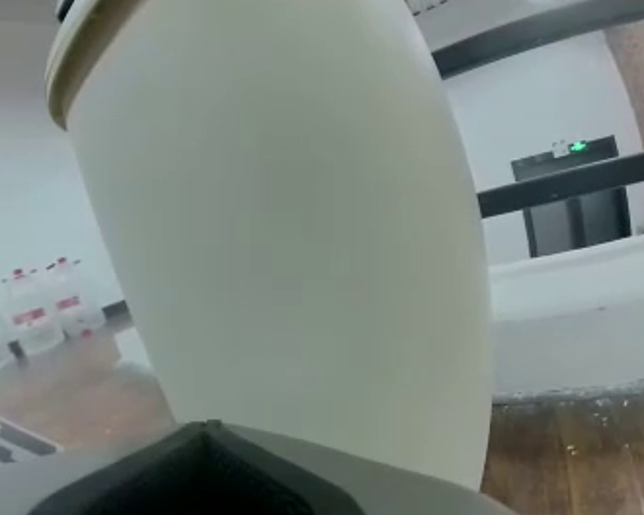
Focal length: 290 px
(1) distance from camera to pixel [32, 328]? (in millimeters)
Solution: 1181 mm
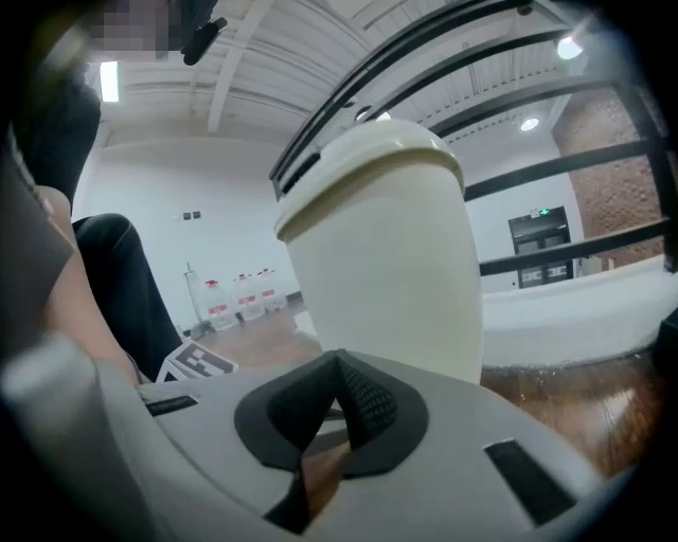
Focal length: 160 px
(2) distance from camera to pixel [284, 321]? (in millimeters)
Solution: 1350 mm
